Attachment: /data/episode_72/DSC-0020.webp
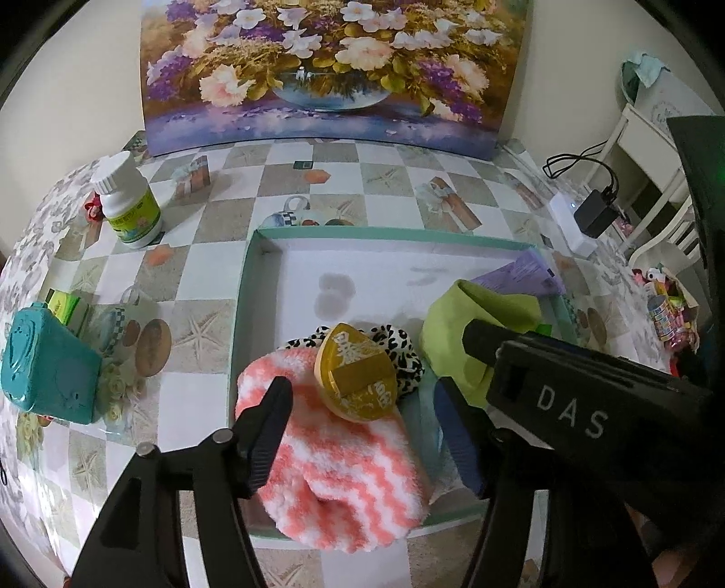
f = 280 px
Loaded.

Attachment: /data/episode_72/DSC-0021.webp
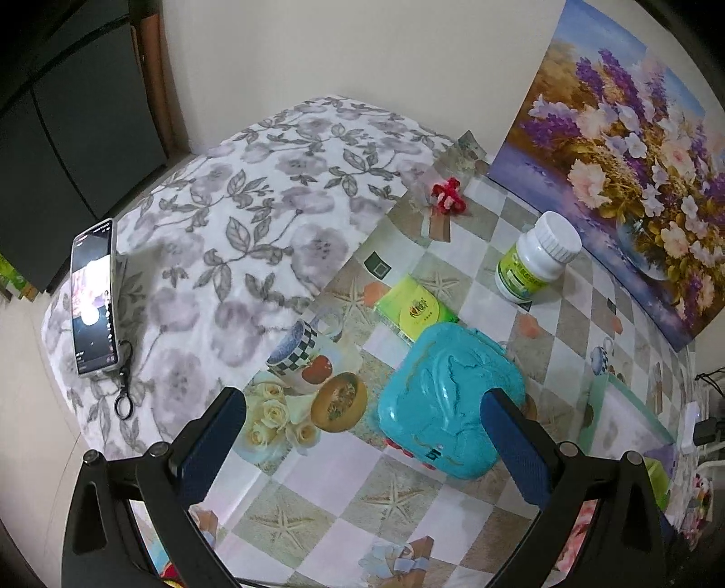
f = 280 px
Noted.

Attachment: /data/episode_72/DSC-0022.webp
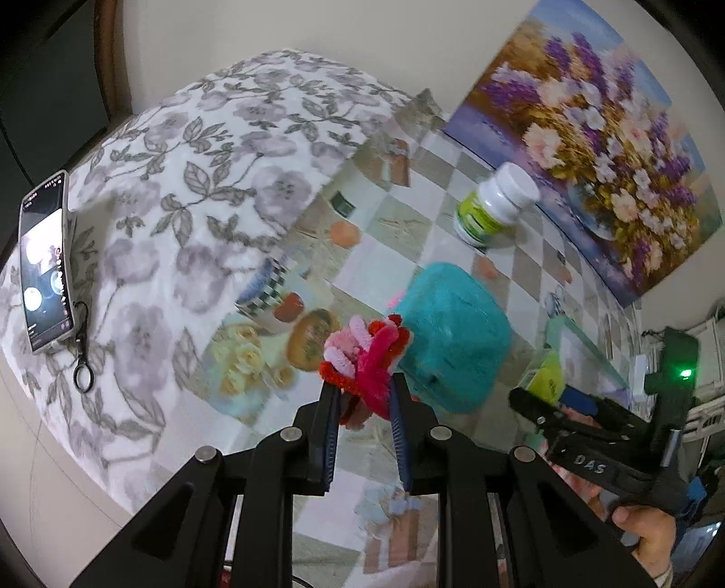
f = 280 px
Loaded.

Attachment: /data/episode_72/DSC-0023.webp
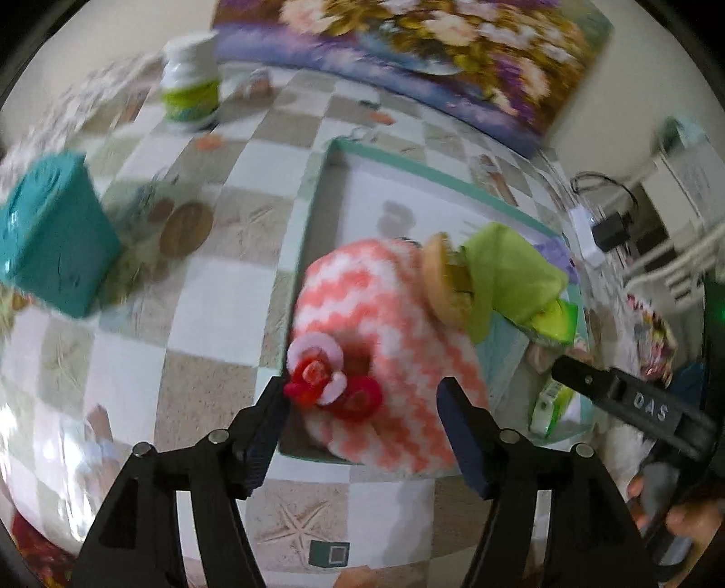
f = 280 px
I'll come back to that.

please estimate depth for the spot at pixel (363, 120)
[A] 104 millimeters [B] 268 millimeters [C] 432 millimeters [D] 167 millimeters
[B] 268 millimeters
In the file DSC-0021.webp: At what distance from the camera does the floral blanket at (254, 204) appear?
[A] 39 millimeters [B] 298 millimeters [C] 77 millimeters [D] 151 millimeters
[B] 298 millimeters
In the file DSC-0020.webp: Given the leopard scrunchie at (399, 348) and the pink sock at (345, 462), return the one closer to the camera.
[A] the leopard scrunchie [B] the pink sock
[B] the pink sock
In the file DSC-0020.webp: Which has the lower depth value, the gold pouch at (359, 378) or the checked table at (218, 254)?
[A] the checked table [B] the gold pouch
[B] the gold pouch
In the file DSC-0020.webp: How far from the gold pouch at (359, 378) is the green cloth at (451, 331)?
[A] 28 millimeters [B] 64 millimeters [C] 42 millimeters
[B] 64 millimeters
